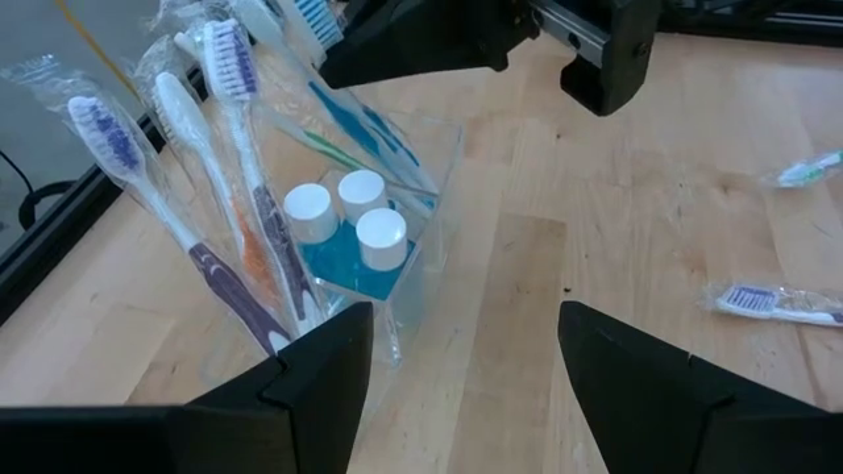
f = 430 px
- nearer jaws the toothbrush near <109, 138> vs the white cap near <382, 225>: the white cap
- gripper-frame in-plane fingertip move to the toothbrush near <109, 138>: left 11.9 cm and up 3.9 cm
